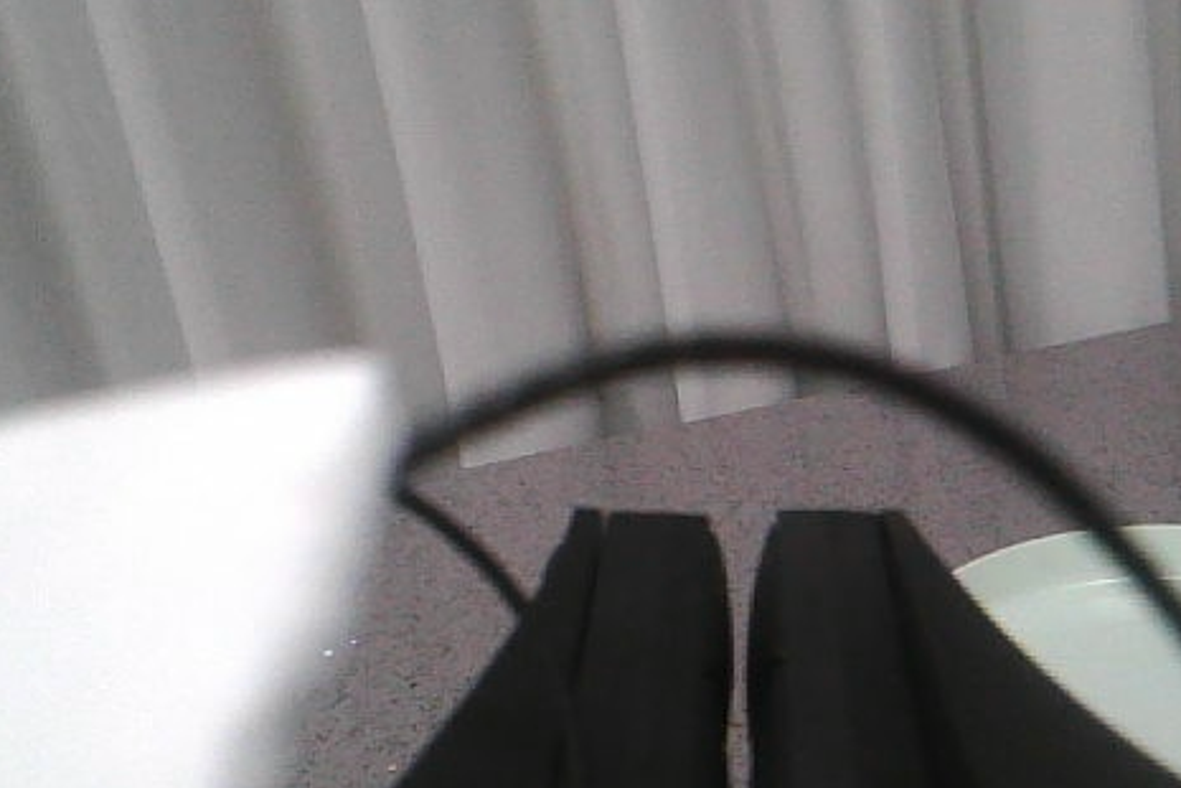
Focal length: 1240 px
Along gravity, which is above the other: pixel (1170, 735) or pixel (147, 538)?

pixel (147, 538)

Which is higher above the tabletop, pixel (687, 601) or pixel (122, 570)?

pixel (687, 601)

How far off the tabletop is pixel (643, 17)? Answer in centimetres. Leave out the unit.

23.8

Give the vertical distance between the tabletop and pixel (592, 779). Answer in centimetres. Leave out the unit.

21.0

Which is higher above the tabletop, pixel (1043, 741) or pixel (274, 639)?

pixel (1043, 741)

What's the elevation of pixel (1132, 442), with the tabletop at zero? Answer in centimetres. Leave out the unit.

0.0

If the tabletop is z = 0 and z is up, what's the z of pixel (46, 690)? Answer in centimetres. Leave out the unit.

17.1

